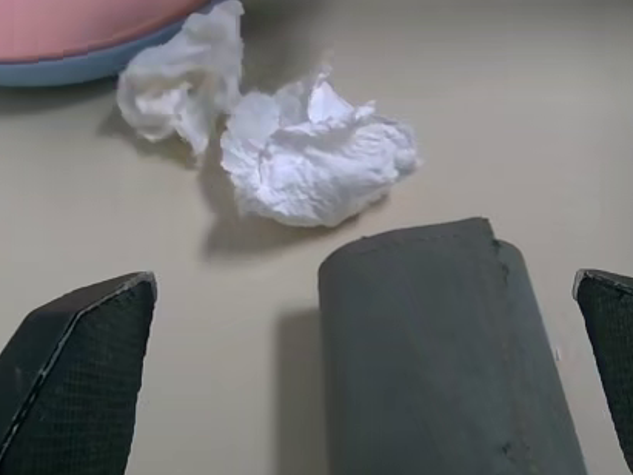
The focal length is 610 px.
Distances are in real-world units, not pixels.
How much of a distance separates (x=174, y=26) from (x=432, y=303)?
0.183 meters

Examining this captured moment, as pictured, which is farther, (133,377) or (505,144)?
(505,144)

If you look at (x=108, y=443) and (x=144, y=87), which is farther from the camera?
(x=144, y=87)

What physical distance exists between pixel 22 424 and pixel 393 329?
0.342 ft

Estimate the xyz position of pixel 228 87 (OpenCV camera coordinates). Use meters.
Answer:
(-0.036, -0.062, 0.251)

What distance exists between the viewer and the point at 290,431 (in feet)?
0.566

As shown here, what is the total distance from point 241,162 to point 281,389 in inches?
3.07

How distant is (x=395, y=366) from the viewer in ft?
0.479

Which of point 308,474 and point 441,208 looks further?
point 441,208

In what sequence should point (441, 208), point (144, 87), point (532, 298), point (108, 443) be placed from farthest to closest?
point (144, 87), point (441, 208), point (532, 298), point (108, 443)

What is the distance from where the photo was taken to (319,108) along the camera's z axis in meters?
0.232

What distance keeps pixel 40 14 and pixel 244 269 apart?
0.196 metres

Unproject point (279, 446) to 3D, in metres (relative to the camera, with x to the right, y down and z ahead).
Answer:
(-0.010, 0.059, 0.170)

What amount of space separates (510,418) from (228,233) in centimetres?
12.0

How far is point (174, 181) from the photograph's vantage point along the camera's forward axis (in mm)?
237

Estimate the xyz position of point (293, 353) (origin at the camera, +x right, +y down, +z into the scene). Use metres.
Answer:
(-0.007, 0.036, 0.187)

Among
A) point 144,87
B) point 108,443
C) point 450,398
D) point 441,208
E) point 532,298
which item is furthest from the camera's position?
point 144,87

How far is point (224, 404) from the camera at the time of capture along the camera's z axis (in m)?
0.178

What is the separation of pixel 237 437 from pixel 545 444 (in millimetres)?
83

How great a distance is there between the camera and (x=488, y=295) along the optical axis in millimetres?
154

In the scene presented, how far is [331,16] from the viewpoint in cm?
29.8

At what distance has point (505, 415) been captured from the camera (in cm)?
13.6

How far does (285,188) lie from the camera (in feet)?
0.676
